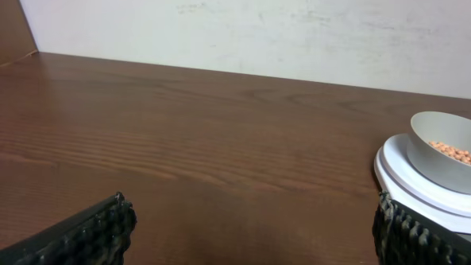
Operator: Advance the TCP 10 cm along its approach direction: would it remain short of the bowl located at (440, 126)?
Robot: Yes.
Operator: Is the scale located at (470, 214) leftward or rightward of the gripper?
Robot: Right.
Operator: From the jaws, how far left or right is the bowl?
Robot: 25.1 cm right.
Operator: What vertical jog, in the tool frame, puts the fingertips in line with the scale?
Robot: 13.9 cm down.
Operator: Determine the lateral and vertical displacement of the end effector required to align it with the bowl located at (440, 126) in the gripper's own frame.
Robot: 25.1 cm right and 8.7 cm down.
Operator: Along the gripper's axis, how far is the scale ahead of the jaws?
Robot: 13.4 cm.
